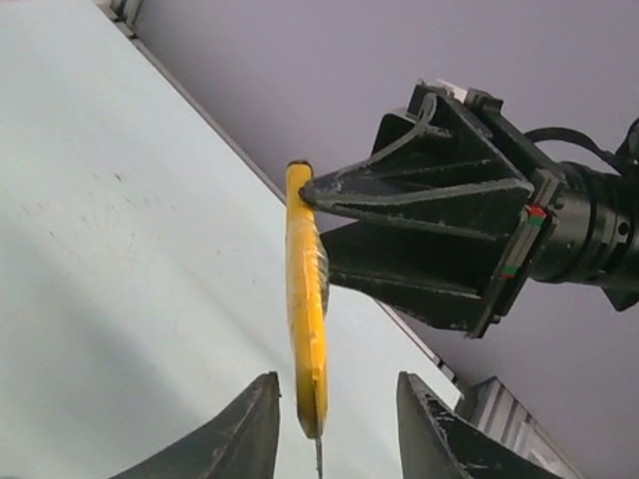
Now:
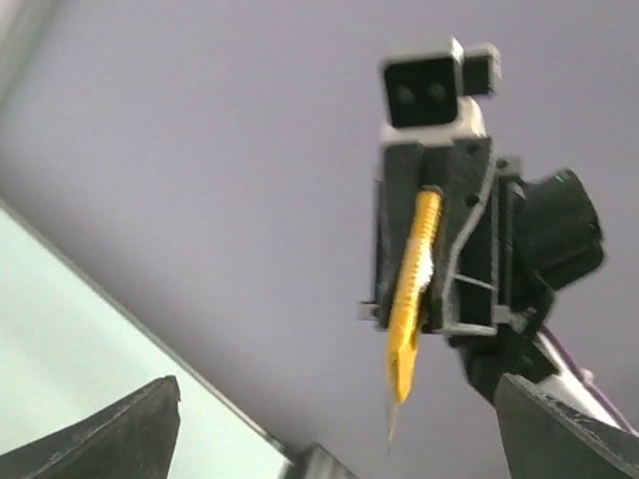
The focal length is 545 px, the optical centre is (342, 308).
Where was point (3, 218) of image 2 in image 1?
[163, 87]
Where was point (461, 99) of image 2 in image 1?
moved
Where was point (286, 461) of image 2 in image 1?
[458, 393]
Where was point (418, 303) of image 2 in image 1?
moved
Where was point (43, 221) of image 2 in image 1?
[205, 93]
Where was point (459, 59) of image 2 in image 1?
moved
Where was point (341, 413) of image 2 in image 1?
[530, 345]
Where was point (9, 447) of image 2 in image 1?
[160, 351]
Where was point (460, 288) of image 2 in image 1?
moved
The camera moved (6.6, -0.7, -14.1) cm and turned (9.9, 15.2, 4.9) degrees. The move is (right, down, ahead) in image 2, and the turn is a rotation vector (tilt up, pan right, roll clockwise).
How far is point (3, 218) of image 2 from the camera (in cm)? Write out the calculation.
Match in image 1: (163, 87)
Lens distortion: small
Without the rotation = (163, 87) rotated by (-9.9, -15.2, -4.9) degrees = (-18, 192)
Shift in y = 192 - 218 = -26 px
Pixels from centre = 192 - 308 = -116 px
Depth = (focal length * move down - pixels from centre * move ahead) / shift = (545 * (-0.7) - (-116) * (-14.1)) / (-26) = (-381.5 - 1635.6) / (-26) = -2017.1 / (-26) = 77.6 cm
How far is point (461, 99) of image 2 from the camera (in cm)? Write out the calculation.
Match in image 1: it moved, so can't triangulate
Depth: about 32.1 cm
